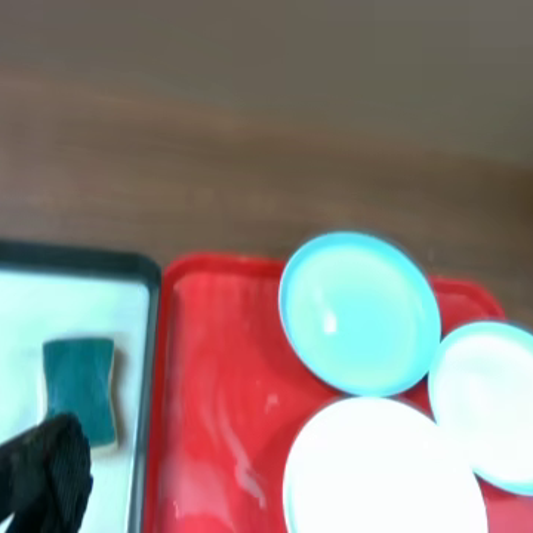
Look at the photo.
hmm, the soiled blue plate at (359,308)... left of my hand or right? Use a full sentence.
For alignment with the soiled blue plate at (359,308), the direction of travel is right.
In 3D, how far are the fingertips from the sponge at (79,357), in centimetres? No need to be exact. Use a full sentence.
The gap from the gripper tips to the sponge at (79,357) is around 35 centimeters.
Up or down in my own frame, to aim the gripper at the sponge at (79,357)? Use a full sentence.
For pointing at the sponge at (79,357), the required vertical shift in the gripper frame is down.
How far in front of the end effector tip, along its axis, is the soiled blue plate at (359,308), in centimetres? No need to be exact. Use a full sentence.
The fingertips would draw level with the soiled blue plate at (359,308) after a forward move of 38 centimeters.
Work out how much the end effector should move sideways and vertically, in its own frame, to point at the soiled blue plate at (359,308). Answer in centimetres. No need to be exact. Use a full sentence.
The sideways and vertical offset from the gripper's axis to the soiled blue plate at (359,308) is 3 centimeters right and 20 centimeters down.
